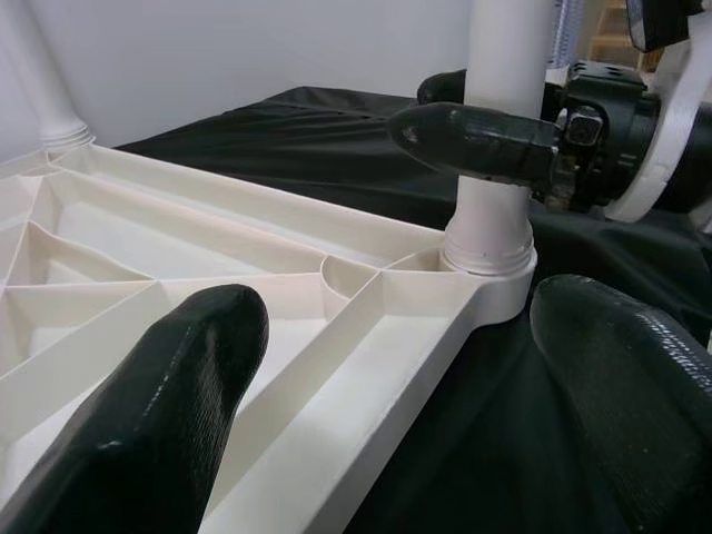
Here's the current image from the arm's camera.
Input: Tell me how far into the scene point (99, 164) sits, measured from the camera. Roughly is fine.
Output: 46 cm.
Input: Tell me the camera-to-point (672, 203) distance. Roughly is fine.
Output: 19 cm.
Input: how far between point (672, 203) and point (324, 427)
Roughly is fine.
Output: 17 cm.
